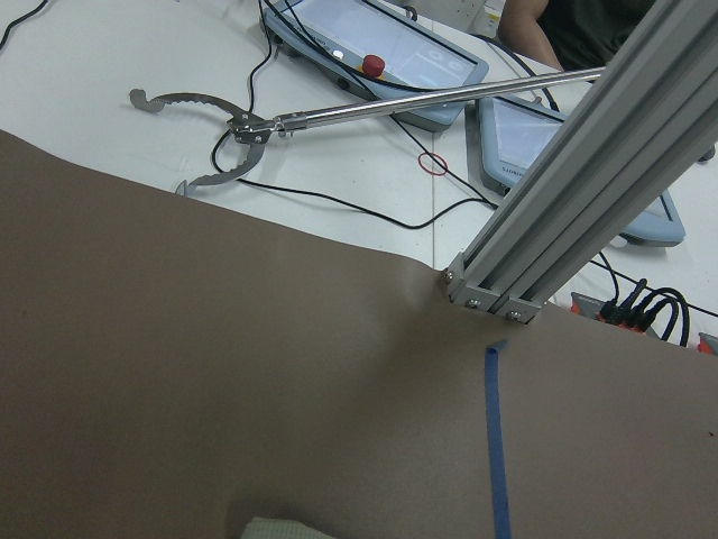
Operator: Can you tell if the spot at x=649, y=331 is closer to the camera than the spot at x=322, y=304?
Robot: Nope.
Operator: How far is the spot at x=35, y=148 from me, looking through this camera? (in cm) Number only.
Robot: 33.9
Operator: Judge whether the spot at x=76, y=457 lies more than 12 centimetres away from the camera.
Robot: Yep.
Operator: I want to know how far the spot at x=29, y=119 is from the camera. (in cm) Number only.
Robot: 48.9
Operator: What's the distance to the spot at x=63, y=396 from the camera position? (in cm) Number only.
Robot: 25.4
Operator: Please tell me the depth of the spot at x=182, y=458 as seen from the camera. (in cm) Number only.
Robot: 25.4
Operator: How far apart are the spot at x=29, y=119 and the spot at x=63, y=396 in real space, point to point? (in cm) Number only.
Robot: 35.4
